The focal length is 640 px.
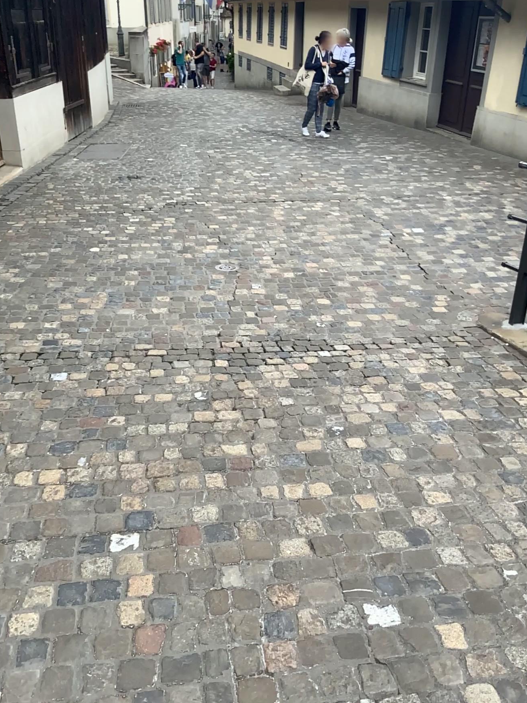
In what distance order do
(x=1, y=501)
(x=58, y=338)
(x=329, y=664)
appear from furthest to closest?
(x=58, y=338)
(x=1, y=501)
(x=329, y=664)

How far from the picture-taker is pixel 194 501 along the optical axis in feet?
7.66

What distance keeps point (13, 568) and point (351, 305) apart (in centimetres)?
281

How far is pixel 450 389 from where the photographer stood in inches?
126

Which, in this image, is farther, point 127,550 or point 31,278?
point 31,278

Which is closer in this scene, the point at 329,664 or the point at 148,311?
the point at 329,664

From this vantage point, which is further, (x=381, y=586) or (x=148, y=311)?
(x=148, y=311)

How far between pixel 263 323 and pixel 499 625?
242 cm

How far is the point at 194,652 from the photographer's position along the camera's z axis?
5.65 ft

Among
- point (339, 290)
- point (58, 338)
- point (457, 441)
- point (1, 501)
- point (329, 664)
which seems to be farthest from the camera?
point (339, 290)

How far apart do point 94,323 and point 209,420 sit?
4.41ft

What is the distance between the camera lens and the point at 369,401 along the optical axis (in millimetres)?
3061

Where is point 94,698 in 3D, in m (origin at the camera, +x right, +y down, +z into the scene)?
(-0.42, 0.86, 1.59)

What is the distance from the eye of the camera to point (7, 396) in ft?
9.91

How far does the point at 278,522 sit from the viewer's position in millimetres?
2235

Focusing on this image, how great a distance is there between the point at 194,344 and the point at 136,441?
1.03 metres

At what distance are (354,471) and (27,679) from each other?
136 cm

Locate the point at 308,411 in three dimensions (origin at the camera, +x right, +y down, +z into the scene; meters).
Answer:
(0.21, 0.27, 2.97)

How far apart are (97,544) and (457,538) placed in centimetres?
120

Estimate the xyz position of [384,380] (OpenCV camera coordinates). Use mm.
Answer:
(615, 150, 3273)

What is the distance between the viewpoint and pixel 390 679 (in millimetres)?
1658

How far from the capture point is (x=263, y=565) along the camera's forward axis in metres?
2.04

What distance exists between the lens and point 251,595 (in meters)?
1.92
